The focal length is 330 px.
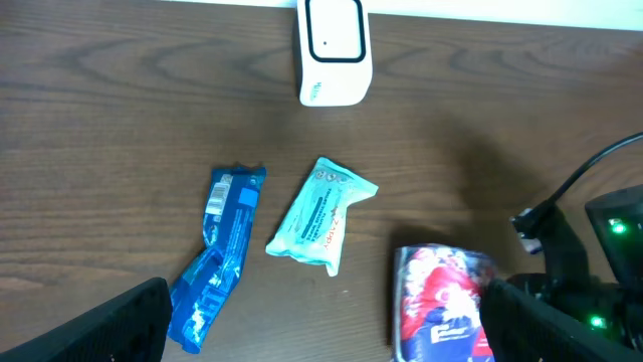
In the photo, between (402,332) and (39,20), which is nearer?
(402,332)

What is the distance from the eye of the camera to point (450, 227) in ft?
1.399

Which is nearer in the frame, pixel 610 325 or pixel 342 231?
pixel 610 325

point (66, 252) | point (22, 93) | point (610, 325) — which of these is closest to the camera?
point (610, 325)

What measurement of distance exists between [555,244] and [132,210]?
1.384 ft

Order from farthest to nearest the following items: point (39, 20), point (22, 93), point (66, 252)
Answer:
1. point (39, 20)
2. point (22, 93)
3. point (66, 252)

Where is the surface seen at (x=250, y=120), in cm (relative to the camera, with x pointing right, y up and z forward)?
(-9.2, 7.7, 40.8)

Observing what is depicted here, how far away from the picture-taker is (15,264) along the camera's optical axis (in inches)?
11.99

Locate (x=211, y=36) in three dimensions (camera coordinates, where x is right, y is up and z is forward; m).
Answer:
(-0.151, 0.194, 0.434)

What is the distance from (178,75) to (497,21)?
55.1cm

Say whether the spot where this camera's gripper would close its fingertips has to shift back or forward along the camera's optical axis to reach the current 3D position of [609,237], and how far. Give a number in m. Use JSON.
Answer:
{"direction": "forward", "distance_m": 0.130}

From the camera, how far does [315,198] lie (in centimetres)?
35.5

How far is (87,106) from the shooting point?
366mm

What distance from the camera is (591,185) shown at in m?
0.510

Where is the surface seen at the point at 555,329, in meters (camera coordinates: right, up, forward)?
(0.047, -0.030, 0.066)

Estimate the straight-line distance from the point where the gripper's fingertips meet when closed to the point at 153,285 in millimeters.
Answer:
46

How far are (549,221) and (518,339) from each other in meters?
0.291

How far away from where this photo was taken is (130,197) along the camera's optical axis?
0.347 meters

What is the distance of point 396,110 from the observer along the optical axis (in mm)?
466

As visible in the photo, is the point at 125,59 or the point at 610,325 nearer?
the point at 610,325

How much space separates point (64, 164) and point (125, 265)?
12.8 centimetres

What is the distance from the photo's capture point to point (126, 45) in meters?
0.401

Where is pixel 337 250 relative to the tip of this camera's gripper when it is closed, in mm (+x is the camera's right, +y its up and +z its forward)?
(14, -39, 249)

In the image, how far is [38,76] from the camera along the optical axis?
0.364 m

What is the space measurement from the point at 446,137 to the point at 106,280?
0.450 m

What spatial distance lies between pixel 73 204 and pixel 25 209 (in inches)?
1.61

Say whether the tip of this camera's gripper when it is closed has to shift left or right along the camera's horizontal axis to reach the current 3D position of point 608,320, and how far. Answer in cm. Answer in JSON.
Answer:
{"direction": "right", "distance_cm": 21.4}
